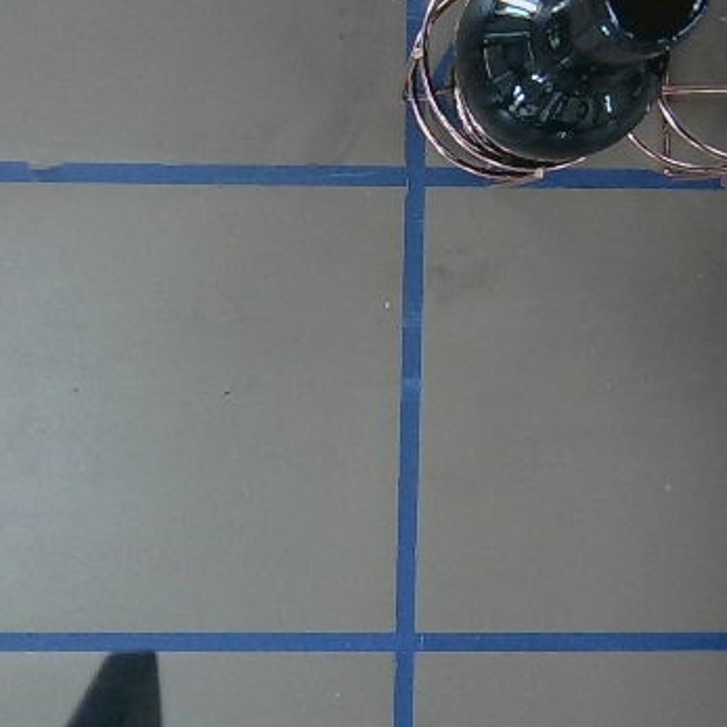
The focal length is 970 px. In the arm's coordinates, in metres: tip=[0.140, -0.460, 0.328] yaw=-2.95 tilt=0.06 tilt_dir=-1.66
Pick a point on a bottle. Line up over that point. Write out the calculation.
Bottle: pixel (529, 89)
Going straight down, the gripper lands at: (393, 403)
Gap right in the picture ≈ 0.039 m
Gap up in the picture ≈ 0.123 m
Picture right, in the arm's axes = (cos(yaw), sin(yaw)) = (cos(-2.95), sin(-2.95)) = (-0.982, -0.190)
Picture up, in the arm's axes = (-sin(yaw), cos(yaw)) = (0.190, -0.982)
Move = gap right × picture right + gap up × picture up = 0.039 × (-0.982, -0.190) + 0.123 × (0.190, -0.982) = (-0.015, -0.128) m
Goal = tip + move = (0.140, -0.460) + (-0.015, -0.128) = (0.125, -0.588) m
Distance to move = √((-0.015)² + (-0.128)²) = 0.129 m
Lined up already (within 0.02 m)? 0.129 ≥ 0.02, so no
